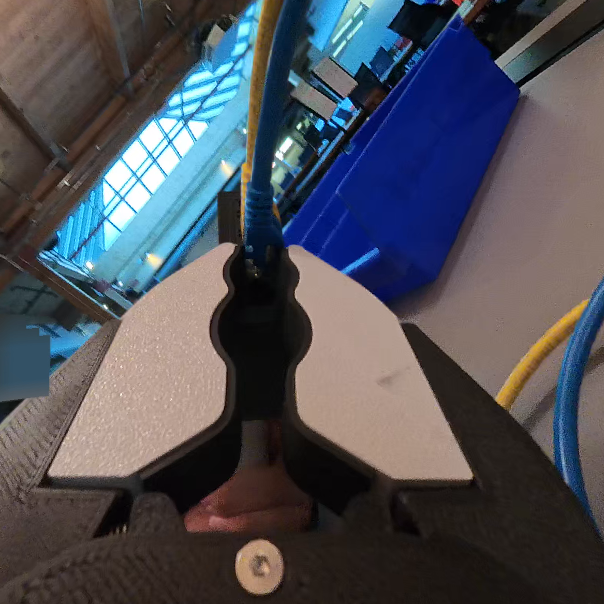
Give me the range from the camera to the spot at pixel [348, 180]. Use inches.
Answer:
12
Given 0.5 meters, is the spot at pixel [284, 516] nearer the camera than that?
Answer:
yes
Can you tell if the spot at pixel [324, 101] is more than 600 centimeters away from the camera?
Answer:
no
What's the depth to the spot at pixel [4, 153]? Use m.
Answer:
3.98
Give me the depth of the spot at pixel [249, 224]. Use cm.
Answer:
12
